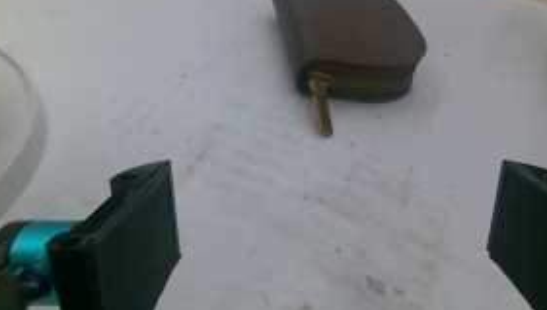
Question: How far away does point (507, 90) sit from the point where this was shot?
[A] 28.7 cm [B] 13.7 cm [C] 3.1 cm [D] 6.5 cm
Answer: A

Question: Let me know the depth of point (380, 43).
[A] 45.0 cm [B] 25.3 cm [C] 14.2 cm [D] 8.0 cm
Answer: B

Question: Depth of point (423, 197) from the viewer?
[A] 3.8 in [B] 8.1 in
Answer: B

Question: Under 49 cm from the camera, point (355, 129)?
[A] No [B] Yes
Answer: B

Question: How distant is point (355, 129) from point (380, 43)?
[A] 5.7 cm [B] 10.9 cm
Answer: A

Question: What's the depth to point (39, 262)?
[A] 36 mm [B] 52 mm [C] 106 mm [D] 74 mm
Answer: D

